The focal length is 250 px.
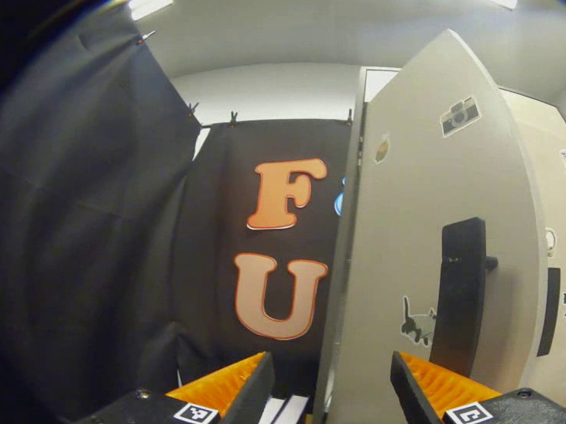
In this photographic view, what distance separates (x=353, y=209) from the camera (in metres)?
0.329

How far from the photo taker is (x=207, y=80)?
1.884 m

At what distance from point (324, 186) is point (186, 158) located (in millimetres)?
569

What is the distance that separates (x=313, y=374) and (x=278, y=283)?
0.374 m

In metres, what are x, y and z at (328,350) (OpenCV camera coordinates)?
(0.050, 0.202, 0.267)

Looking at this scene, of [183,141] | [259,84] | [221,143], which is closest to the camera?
[183,141]

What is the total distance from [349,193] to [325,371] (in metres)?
0.280

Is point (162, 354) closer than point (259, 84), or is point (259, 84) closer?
point (162, 354)

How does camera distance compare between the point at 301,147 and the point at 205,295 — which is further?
the point at 301,147

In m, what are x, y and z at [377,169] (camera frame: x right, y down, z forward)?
(0.122, -0.067, 0.307)

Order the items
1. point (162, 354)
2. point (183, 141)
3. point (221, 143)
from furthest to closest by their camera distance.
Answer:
point (221, 143) > point (183, 141) > point (162, 354)

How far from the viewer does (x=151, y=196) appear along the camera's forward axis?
2.348ft

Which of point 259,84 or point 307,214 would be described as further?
point 259,84

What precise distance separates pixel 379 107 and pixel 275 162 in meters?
0.625

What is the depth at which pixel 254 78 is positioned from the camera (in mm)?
1699

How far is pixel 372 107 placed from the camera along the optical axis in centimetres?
38.1

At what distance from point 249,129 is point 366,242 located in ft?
3.153

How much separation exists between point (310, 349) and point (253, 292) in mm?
280

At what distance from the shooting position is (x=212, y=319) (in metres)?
0.762

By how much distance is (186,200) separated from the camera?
2.856ft

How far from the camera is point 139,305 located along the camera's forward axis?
601mm

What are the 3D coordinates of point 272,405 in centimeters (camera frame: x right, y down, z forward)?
(-5.7, 49.6, 40.5)

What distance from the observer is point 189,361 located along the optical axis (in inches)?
26.20
